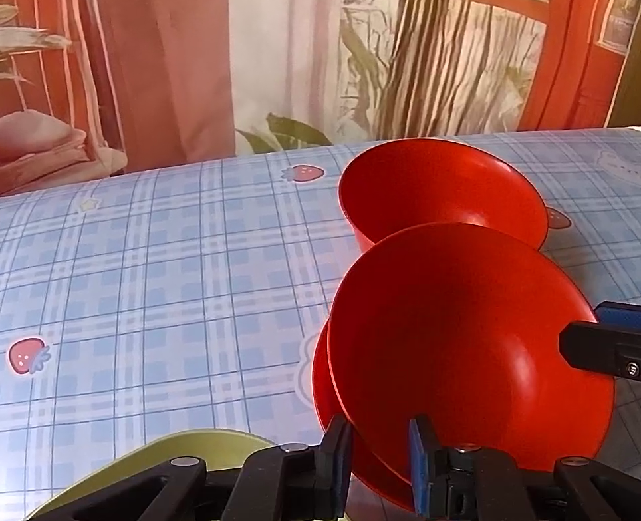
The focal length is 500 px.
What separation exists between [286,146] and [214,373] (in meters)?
0.268

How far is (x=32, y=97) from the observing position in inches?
14.16

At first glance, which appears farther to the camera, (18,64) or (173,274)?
(18,64)

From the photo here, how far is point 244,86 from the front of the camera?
1.305ft

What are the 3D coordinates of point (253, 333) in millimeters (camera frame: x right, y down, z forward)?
(-33, 35, 241)

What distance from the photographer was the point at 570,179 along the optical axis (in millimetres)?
342

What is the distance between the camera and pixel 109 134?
0.410 m

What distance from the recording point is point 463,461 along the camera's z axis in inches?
3.82

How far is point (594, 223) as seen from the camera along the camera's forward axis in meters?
0.304

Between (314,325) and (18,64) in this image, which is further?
(18,64)

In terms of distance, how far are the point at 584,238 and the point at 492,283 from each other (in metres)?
0.139

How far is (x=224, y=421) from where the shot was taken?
0.208 meters

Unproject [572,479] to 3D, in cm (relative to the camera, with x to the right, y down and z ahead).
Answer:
(4.6, 4.0, 7.7)

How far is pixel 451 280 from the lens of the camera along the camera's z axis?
0.657 ft

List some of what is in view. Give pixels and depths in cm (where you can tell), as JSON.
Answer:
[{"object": "red bowl", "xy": [467, 345], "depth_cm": 20.1}, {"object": "desk", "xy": [122, 291], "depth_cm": 25.9}, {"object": "pale green plate", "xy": [201, 451]}]

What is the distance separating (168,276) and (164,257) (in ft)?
0.052

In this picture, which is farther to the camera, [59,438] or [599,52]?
[599,52]

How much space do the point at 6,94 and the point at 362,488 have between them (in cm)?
40.6
